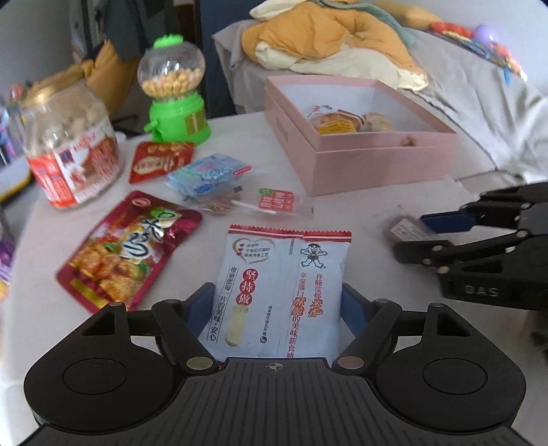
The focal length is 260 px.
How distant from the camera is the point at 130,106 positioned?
185.5 centimetres

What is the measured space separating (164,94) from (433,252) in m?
0.313

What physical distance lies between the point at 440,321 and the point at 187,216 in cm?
19.8

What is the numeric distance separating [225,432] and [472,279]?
0.408 feet

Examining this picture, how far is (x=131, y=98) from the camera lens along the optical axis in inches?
79.02

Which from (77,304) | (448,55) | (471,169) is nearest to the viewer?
(77,304)

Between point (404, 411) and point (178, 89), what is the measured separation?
333 mm

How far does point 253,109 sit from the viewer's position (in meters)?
1.048

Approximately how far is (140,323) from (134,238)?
0.417ft

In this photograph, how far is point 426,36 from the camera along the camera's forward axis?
69.8cm

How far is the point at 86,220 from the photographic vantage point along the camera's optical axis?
219 mm

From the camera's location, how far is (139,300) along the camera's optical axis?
0.156 m

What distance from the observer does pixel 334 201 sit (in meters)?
0.246

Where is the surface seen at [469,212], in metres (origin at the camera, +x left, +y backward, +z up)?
(-0.166, -0.173, 0.012)

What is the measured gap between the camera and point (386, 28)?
0.695m

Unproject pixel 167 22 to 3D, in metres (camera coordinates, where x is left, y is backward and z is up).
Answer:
(0.549, -0.918, 1.048)

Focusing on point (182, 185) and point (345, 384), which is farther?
point (182, 185)

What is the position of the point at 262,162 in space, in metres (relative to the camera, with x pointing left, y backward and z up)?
(0.014, -0.287, 0.073)

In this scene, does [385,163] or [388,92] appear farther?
[388,92]

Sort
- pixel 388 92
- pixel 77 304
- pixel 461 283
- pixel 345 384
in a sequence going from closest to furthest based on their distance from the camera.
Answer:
pixel 345 384 → pixel 461 283 → pixel 77 304 → pixel 388 92

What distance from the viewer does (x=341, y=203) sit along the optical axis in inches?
9.60

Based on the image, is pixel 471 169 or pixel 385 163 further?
pixel 471 169

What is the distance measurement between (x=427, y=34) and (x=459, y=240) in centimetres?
104.8
